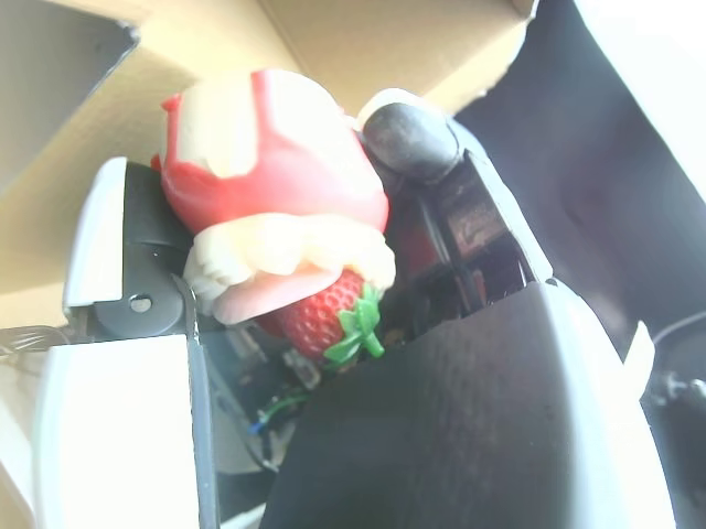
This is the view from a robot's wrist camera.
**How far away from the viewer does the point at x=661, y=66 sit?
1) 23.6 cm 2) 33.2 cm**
2

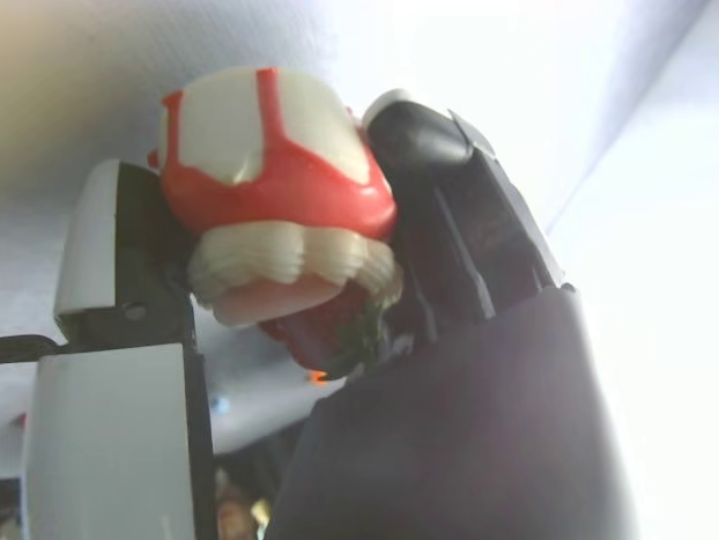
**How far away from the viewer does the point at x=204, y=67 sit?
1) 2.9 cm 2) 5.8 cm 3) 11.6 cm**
3

